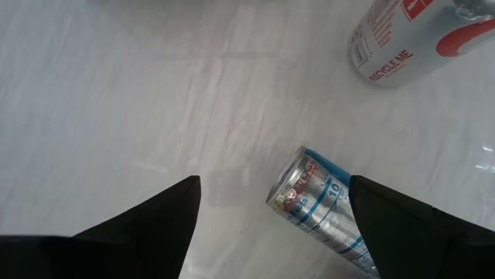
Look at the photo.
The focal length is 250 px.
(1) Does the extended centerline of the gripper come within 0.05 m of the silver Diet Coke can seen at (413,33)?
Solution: No
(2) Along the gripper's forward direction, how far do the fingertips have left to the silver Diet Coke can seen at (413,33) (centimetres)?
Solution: 5.6 cm
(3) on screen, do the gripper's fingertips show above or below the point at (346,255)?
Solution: Above
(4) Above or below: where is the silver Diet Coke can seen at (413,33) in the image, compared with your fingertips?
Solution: Above
